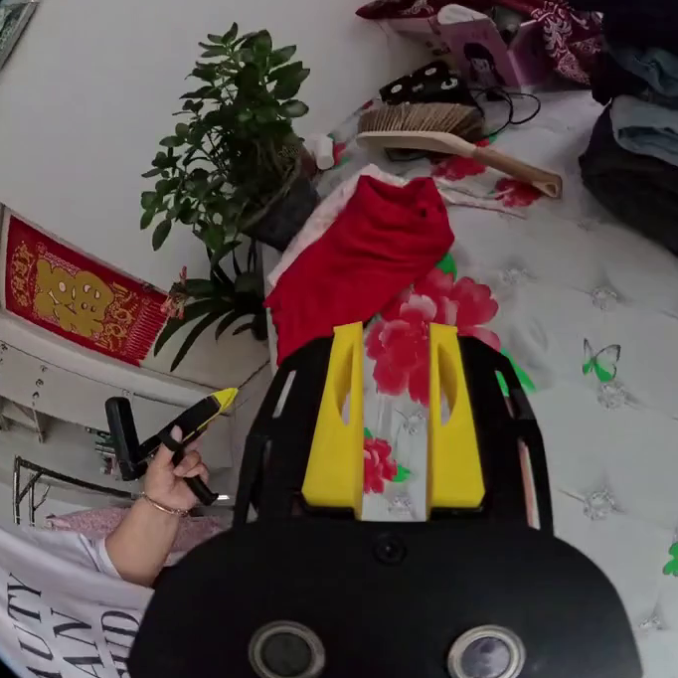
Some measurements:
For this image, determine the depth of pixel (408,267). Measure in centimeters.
Roughly 38.6cm from the viewpoint.

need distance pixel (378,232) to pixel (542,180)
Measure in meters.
roughly 0.258m

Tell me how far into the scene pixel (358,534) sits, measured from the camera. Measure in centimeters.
Its depth is about 4.7cm.

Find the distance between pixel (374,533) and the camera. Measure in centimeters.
Pixel (374,533) sits about 4.7cm away.

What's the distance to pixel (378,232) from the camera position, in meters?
Its depth is about 0.409m.

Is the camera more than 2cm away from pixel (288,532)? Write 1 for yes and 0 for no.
1

